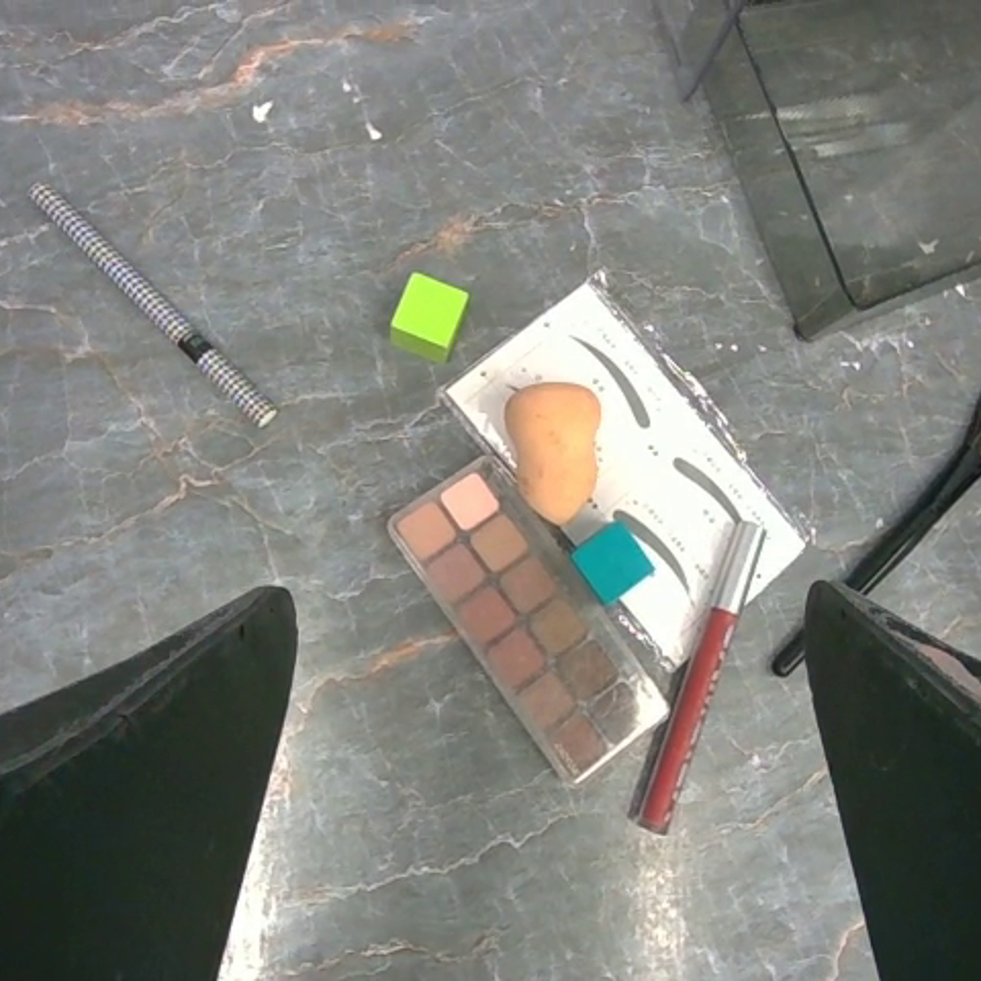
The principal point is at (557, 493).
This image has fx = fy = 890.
Q1. In inches, what is the displacement from the camera's optical center to the brown eyeshadow palette? Use the axes x right, y down, z forward.
A1. (-1.1, 1.0, 14.1)

